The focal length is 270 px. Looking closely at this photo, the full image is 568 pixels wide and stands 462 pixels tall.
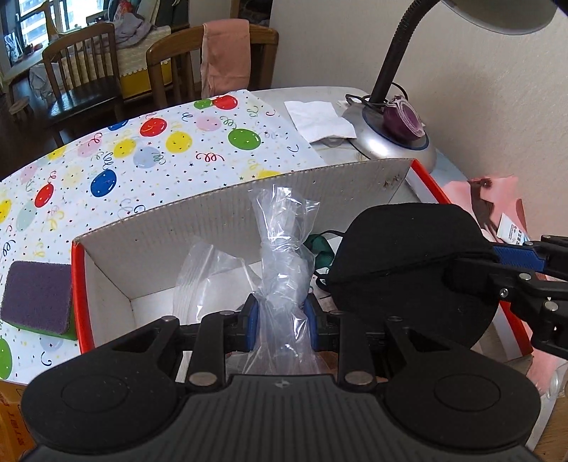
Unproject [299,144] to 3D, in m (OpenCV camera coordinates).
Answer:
(0.025, -0.130, 0.363)

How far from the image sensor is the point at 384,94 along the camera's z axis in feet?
1.23

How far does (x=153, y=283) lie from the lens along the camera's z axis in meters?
0.21

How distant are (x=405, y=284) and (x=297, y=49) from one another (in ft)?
2.77

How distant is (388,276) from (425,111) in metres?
0.51

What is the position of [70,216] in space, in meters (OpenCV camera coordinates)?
(-0.262, -0.025, 0.252)

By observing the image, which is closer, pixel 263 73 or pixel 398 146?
pixel 398 146

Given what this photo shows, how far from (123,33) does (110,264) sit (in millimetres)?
1670

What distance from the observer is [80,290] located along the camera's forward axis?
0.388 ft

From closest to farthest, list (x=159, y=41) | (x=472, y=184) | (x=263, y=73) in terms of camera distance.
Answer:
1. (x=472, y=184)
2. (x=159, y=41)
3. (x=263, y=73)

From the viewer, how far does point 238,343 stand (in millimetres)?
94

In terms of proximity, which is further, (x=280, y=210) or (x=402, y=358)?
(x=280, y=210)

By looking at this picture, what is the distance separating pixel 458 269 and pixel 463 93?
0.47 metres

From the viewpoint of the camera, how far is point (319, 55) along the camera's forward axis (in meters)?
0.65

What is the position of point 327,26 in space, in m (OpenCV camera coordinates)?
(0.127, -0.588, 0.564)

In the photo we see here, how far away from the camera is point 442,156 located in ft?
1.41

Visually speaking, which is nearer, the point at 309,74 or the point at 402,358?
the point at 402,358

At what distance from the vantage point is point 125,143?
32.7cm

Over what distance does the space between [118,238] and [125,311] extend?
7.9 cm

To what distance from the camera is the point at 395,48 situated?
0.993ft

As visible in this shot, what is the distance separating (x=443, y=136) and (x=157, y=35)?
163.9cm

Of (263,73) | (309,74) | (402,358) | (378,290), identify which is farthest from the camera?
(263,73)

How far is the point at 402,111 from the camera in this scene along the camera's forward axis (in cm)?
32.7
